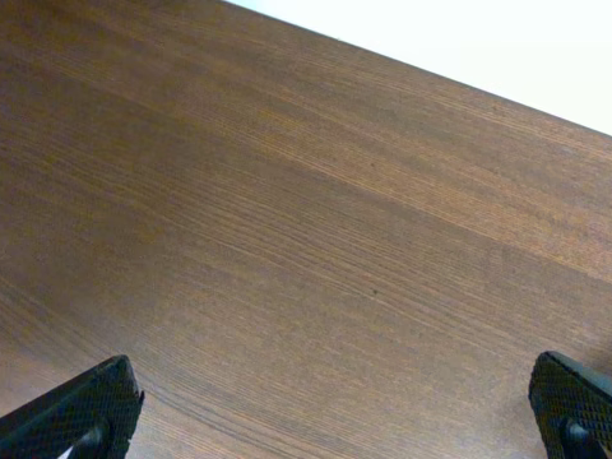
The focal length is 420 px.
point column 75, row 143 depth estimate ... 46.3 centimeters
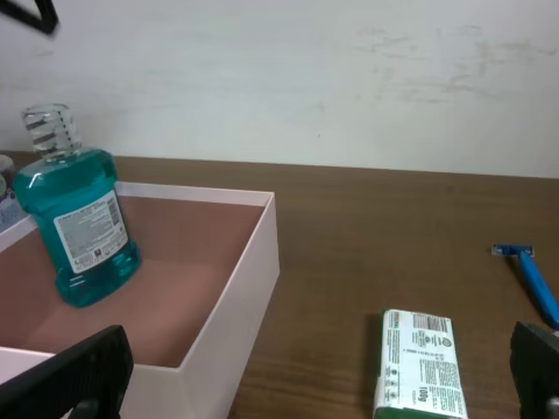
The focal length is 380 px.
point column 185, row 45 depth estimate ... 58.9 centimeters
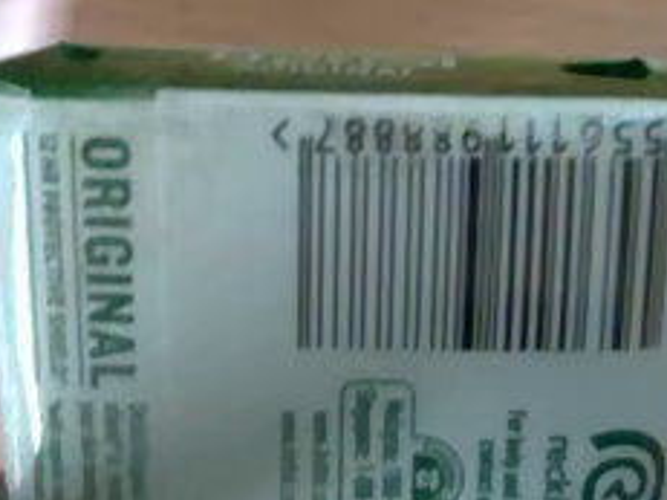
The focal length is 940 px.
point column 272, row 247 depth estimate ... 6.5 centimeters
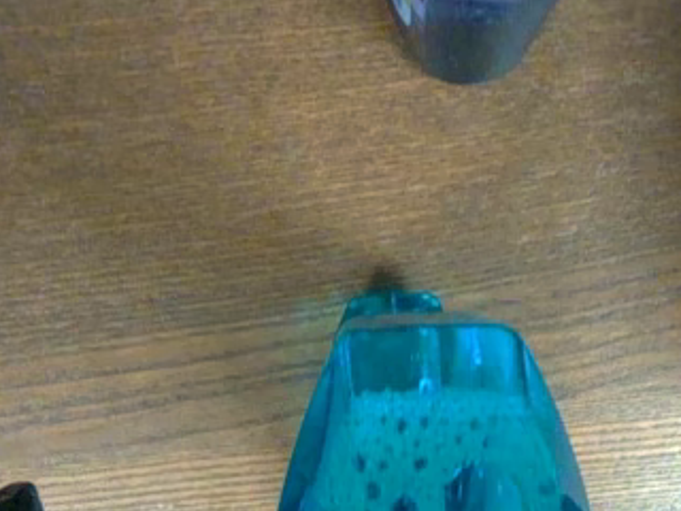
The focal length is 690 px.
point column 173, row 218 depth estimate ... 20.9 centimeters
